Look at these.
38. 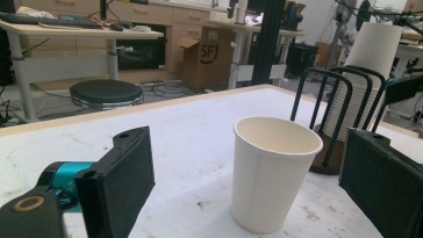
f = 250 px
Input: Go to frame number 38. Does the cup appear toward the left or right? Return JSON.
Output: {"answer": "right"}
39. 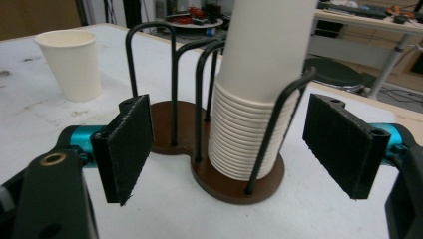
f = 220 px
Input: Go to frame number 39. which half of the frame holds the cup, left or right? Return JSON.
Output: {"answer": "left"}
